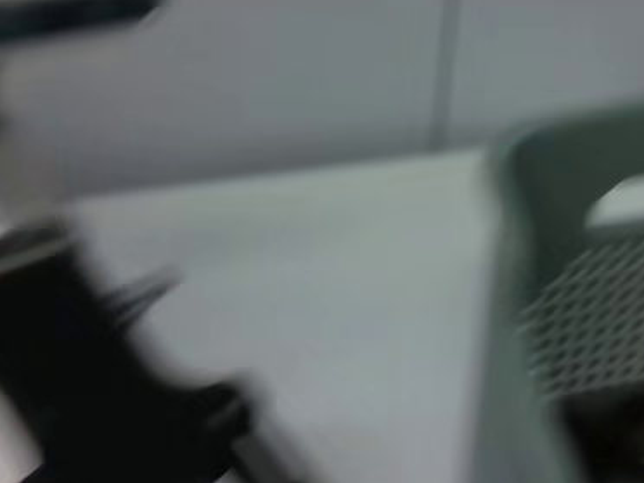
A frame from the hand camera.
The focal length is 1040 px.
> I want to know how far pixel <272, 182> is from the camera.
72.4 centimeters
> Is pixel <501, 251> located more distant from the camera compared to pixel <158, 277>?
no
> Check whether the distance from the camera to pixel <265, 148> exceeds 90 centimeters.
no
